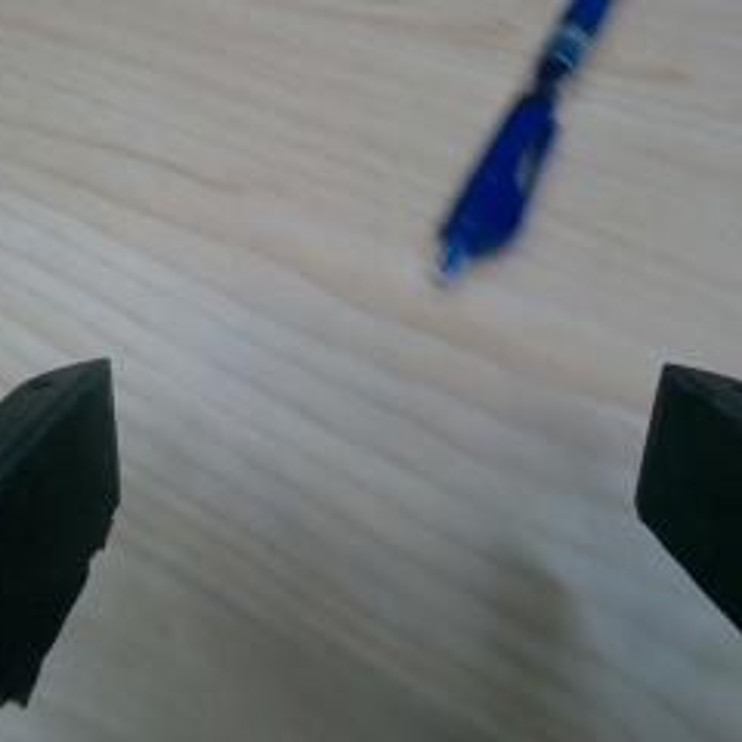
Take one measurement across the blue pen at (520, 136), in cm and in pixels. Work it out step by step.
Real size ≈ 1.2 cm
Edges: (503, 127), (546, 151)
Apparent size = √((546 − 503)² + (151 − 127)²) = 49 px
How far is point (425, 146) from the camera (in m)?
0.17
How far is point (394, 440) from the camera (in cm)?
12.9
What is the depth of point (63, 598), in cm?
7.9
